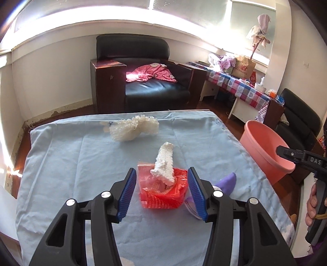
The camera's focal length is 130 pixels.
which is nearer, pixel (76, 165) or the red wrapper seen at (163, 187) red wrapper seen at (163, 187)
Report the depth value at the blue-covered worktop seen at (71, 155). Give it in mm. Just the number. 195
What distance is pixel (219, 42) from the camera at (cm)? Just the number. 158.7
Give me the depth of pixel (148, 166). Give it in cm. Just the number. 18.1
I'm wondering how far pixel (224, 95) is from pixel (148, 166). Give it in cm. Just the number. 215.7
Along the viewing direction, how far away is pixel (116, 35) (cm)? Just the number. 84.8
